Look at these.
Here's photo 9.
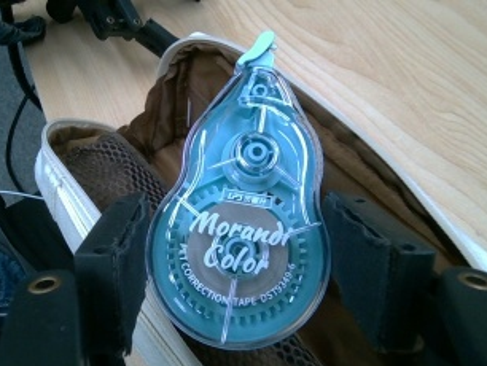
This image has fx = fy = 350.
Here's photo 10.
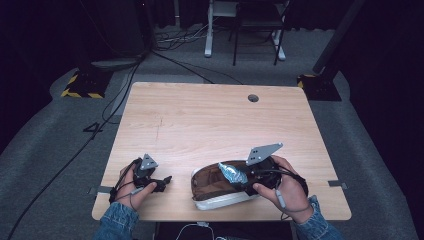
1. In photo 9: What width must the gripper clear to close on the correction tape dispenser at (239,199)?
I'd say 38 mm.
